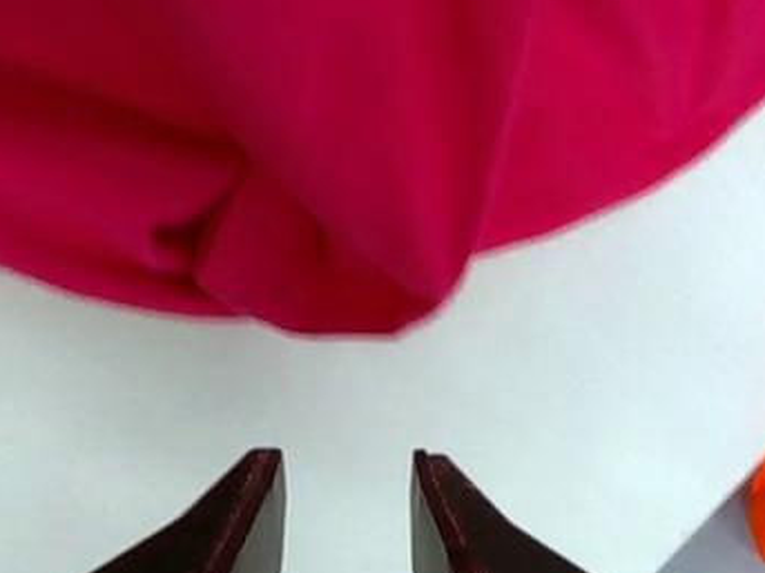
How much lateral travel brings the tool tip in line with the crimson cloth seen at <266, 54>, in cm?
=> left by 1.6 cm
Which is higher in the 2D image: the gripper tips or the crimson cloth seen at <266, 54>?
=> the crimson cloth seen at <266, 54>
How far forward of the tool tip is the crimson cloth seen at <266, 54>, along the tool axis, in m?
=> 0.069 m
